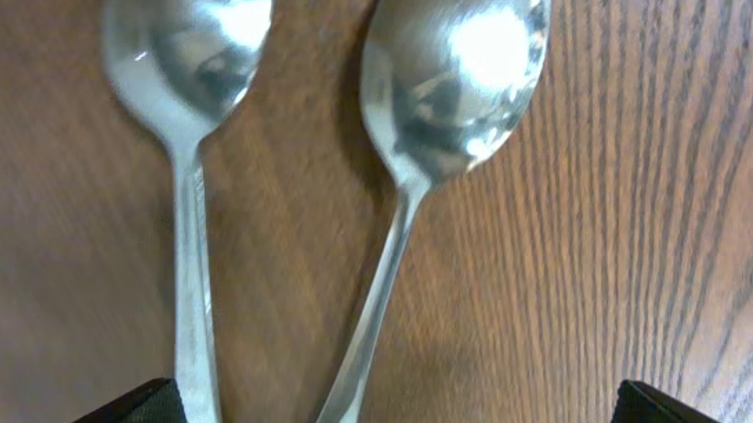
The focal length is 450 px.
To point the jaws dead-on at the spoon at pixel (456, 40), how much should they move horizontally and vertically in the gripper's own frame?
right 1.5 cm; up 6.9 cm
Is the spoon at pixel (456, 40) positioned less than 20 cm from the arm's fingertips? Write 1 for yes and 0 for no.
1
